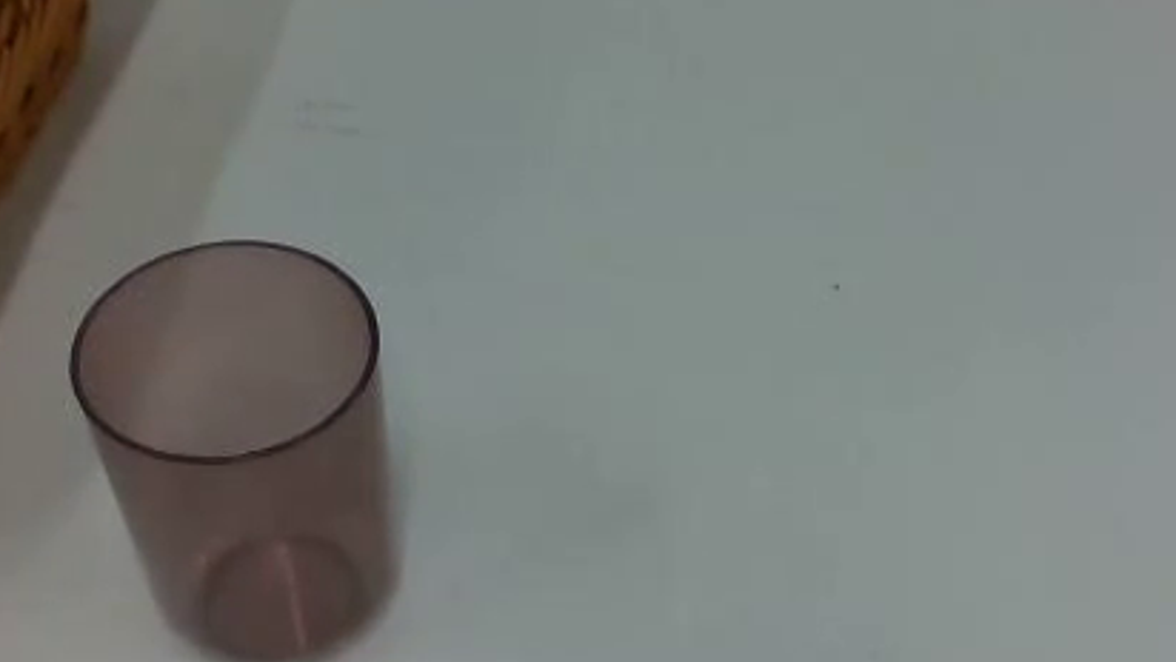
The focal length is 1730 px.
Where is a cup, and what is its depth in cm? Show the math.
Location: (226, 389)
Edge pixels: (218, 245), (245, 658)
Apparent span = √((245 − 218)² + (658 − 245)²) = 414 px
Real span ≈ 10.4 cm
Distance from the camera = focal length × real span / apparent span = 1730 × 10.4 / 414 = 43.5 cm
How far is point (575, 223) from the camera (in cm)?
56.7
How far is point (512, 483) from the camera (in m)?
0.494
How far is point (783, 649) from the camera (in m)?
0.459
